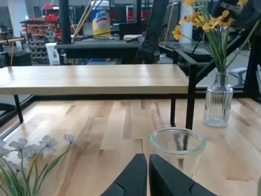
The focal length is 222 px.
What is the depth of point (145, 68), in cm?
61.3
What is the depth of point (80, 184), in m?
0.384
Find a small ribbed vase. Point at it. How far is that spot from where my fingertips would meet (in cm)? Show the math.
Where the fingertips would meet: pixel (148, 163), depth ≈ 11.0 cm
Small ribbed vase: pixel (218, 102), depth ≈ 52.1 cm
Forward = object depth − fingertip depth = 52.1 − 11.0 = 41.1 cm
Right of the fingertips ≈ 20.4 cm
Down from the fingertips ≈ -7.2 cm
Straight-line distance = √(forward² + right² + down²) = √(41.1² + 20.4² + (-7.2)²) = 46.4 cm
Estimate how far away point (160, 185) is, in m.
0.081
